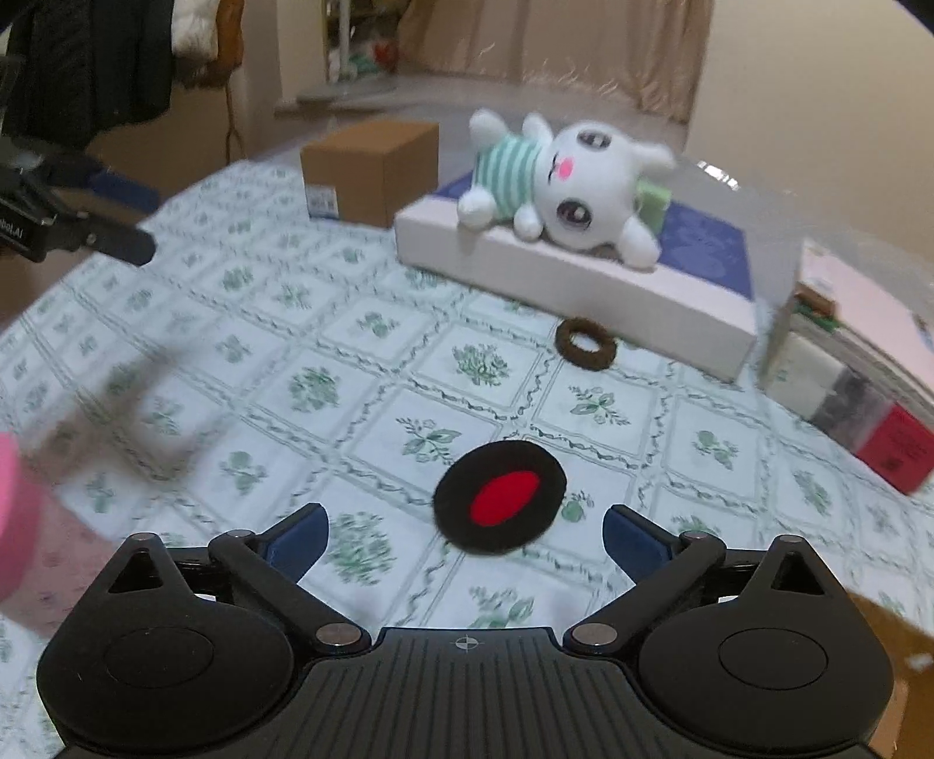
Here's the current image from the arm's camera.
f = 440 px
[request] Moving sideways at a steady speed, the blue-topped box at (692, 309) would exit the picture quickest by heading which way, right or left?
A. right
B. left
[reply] A
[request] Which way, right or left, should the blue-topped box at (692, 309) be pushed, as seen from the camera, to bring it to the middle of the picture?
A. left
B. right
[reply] A
